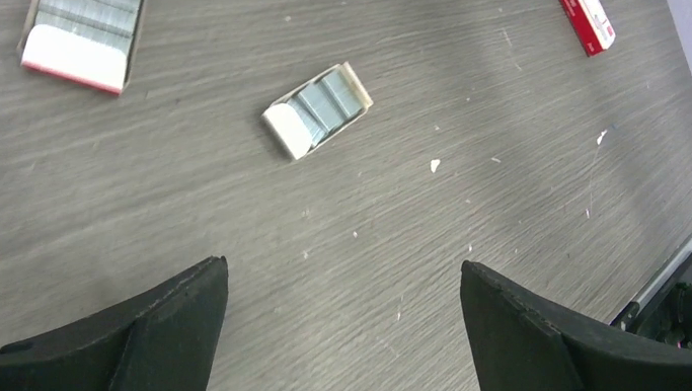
Less than 4.8 inches from the camera: is that where pixel (x=218, y=168) is?
=> No
Pixel (x=257, y=133) and pixel (x=92, y=240): which of them is farther from the lens?
=> Pixel (x=257, y=133)
Is pixel (x=78, y=370) nearer the camera than pixel (x=322, y=130), or is it the reverse?
=> Pixel (x=78, y=370)
distance camera pixel (x=534, y=112)
A rough figure will do. Say it as you would aloud.
=> Fifteen inches
